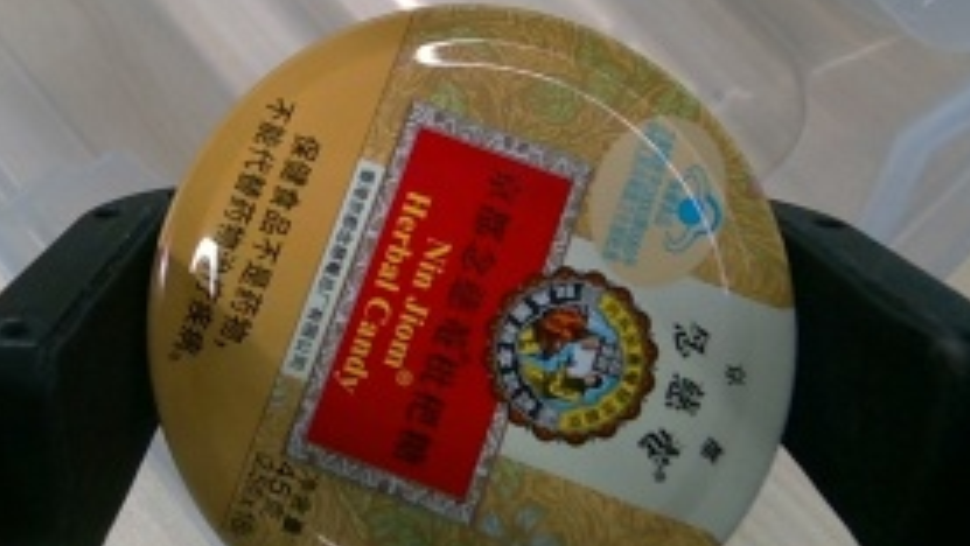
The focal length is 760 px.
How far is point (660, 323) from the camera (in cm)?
7.1
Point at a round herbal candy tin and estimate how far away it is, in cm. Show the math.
Location: (474, 327)
Edges: (152, 300), (789, 300)
Apparent span = 789 - 152 = 637 px
Physical span ≈ 6.0 cm
Distance from the camera = focal length * physical span / apparent span = 760 * 6.0 / 637 = 7.2 cm
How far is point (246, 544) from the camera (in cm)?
6.8
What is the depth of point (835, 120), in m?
0.227
